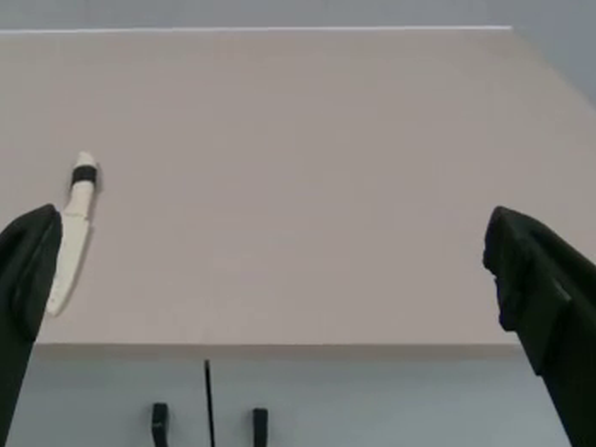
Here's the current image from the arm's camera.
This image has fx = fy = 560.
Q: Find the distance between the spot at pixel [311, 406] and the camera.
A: 45.4 centimeters
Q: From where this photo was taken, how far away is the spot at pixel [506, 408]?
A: 45.8 centimeters
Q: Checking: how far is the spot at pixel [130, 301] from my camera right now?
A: 39.0 centimeters
